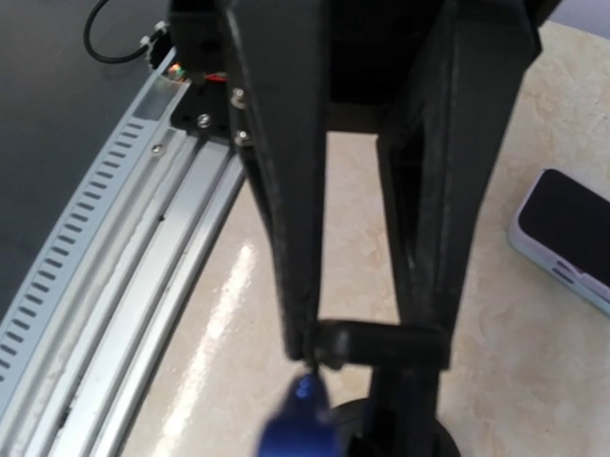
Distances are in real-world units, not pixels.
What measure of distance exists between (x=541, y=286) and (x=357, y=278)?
0.136 meters

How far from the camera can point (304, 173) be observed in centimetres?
8.5

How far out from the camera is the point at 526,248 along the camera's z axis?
1.099 ft

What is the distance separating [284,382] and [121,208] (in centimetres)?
18.9

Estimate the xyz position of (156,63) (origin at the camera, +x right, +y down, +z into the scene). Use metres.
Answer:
(-0.137, -0.158, 0.440)

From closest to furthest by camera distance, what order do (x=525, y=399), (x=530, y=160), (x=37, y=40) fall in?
1. (x=525, y=399)
2. (x=530, y=160)
3. (x=37, y=40)

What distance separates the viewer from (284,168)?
0.279ft

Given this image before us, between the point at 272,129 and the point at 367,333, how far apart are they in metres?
0.041

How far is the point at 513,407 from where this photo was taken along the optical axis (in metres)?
0.298

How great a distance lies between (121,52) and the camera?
1.502ft

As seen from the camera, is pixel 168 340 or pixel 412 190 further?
pixel 168 340

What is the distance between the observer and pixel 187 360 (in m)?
0.324

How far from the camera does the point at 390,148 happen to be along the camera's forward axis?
0.395ft

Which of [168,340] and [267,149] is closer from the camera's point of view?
[267,149]

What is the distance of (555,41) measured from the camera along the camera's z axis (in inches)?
17.26

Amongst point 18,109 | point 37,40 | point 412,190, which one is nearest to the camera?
point 412,190

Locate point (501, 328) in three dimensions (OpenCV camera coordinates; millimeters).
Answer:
(141, 70, 321)

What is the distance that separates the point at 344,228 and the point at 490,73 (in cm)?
27.4

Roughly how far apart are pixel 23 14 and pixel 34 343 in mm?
400

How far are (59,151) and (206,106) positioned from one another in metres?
0.141

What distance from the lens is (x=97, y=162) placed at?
0.399 meters

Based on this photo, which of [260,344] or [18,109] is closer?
[260,344]

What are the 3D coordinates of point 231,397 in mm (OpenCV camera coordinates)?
(-46, 112, 311)
